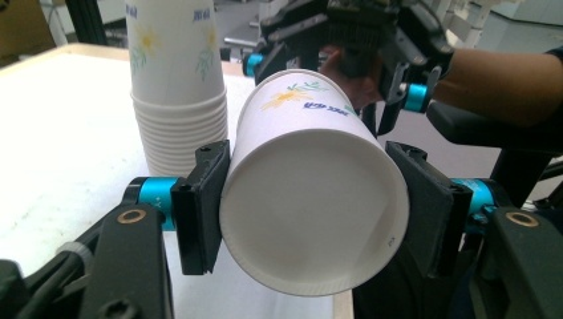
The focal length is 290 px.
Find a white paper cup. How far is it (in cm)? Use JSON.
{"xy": [177, 76], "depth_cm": 19.3}
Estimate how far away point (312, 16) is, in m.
0.210
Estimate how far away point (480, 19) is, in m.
2.329
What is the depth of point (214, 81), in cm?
21.3
